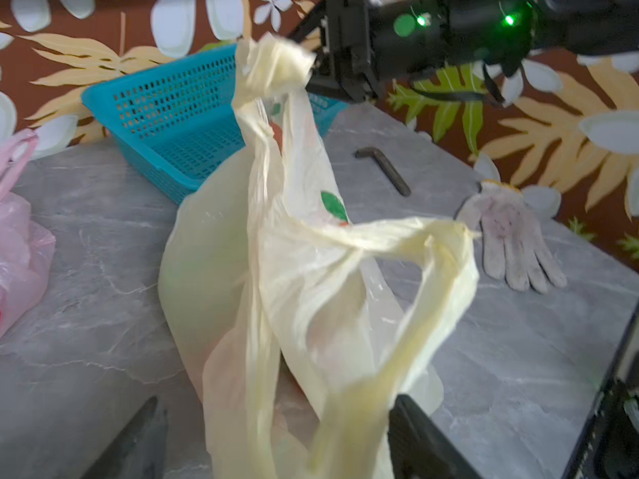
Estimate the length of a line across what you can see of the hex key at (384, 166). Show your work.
Actual size ≈ 11.9 cm
Opposite edges: (361, 147), (411, 189)
Apparent size = sqrt((411 - 361)^2 + (189 - 147)^2) = 65 px
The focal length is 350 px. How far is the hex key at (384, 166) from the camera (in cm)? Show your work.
Distance = focal length * actual size / apparent size = 350 * 11.9 / 65 = 64.1 cm
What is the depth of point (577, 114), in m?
0.567
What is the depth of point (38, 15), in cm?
46.7
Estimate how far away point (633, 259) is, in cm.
58.2
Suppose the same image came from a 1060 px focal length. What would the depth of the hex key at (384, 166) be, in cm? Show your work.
Distance = focal length * actual size / apparent size = 1060 * 11.9 / 65 = 194.1 cm
